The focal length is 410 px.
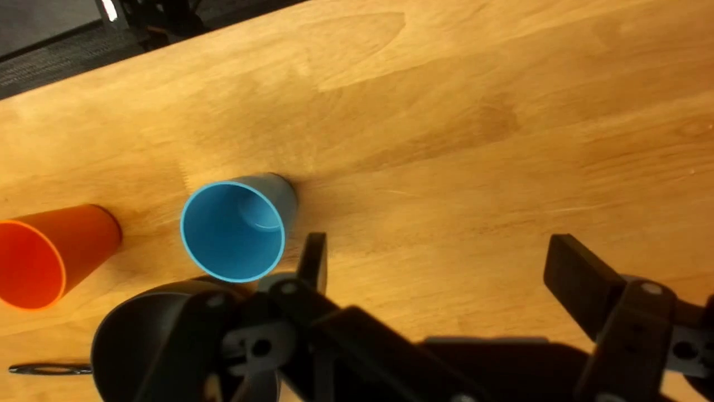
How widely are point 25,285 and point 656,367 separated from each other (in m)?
0.435

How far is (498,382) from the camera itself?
83 millimetres

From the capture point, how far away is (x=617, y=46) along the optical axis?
309 millimetres

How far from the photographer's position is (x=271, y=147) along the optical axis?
360 millimetres

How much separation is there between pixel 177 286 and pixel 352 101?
0.217 meters

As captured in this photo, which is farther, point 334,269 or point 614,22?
point 334,269

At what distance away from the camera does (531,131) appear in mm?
333

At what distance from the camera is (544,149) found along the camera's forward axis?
33.6 centimetres

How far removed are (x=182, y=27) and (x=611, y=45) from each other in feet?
1.140

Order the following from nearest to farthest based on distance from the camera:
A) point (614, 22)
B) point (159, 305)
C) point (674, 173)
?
point (614, 22)
point (674, 173)
point (159, 305)

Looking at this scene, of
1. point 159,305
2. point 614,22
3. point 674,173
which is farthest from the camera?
point 159,305

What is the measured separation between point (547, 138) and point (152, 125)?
0.340 metres

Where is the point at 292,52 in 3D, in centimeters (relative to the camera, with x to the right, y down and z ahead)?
(-5.4, -12.4, 33.6)

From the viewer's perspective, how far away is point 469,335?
1.281ft

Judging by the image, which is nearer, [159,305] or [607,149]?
[607,149]

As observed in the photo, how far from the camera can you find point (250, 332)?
0.110m

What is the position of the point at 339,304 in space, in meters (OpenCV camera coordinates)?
(-0.018, 0.098, 0.396)

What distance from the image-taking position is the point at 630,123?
0.323 meters

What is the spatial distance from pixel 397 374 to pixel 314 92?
0.298 meters

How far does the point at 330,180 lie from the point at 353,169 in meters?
0.023

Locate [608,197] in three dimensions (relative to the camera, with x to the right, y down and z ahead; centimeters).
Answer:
(20.7, -0.5, 34.0)

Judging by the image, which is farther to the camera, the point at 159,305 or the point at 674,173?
the point at 159,305

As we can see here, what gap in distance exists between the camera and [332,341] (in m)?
0.088
